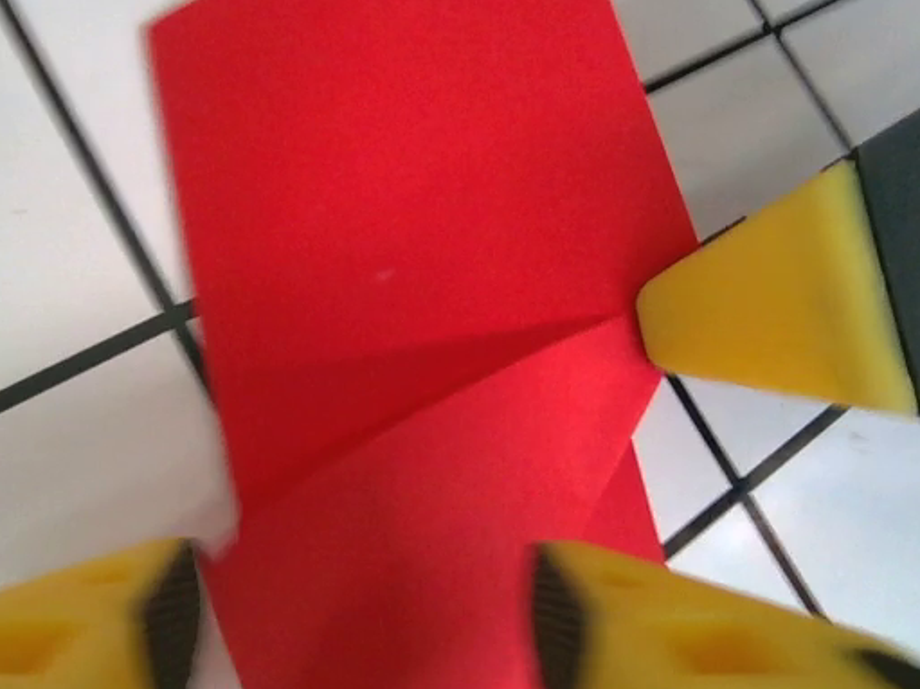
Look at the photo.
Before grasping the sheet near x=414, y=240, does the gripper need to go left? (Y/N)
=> N
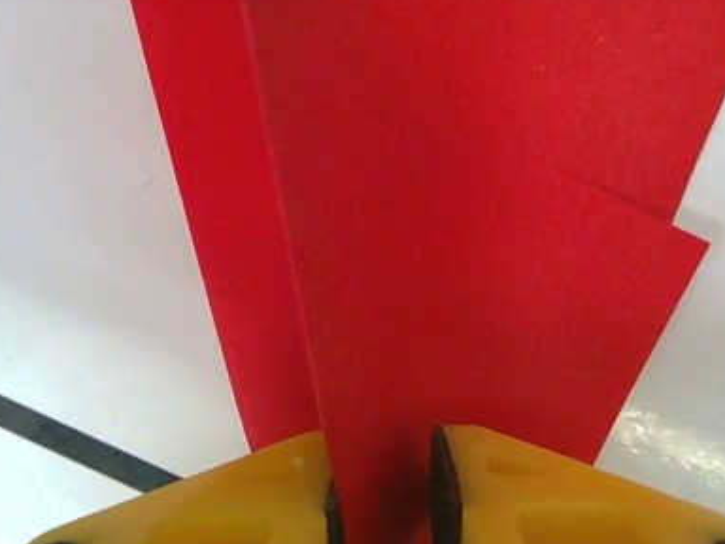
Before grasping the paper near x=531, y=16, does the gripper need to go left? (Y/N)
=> N
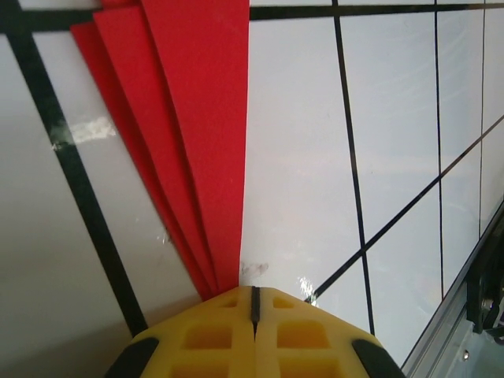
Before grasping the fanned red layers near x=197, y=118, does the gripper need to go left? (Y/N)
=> Y
